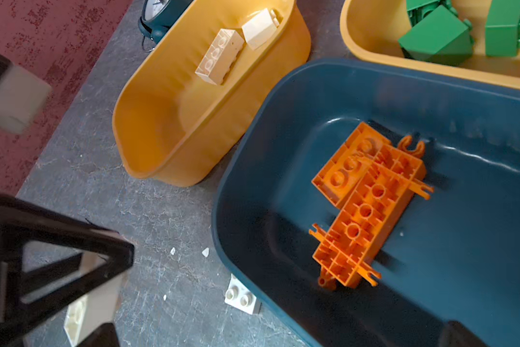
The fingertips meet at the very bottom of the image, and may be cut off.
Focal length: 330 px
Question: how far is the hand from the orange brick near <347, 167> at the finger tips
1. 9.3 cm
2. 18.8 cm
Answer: 2. 18.8 cm

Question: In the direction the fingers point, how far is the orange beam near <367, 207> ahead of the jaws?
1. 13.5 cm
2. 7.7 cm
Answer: 1. 13.5 cm

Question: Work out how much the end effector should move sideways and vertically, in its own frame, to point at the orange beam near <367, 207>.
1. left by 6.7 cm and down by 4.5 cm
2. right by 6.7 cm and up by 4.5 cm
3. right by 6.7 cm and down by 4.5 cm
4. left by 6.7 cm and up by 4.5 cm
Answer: 3. right by 6.7 cm and down by 4.5 cm

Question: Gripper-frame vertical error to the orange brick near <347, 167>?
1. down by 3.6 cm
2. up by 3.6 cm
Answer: 1. down by 3.6 cm

